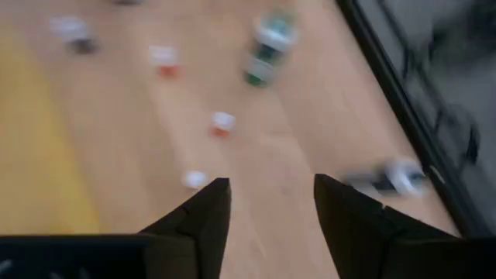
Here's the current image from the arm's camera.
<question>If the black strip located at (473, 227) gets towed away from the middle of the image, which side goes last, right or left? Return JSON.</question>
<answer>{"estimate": "left"}</answer>
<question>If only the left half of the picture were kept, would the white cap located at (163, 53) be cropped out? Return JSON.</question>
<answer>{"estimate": "no"}</answer>
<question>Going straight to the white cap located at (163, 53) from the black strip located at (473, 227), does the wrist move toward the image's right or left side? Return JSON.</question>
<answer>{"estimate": "left"}</answer>
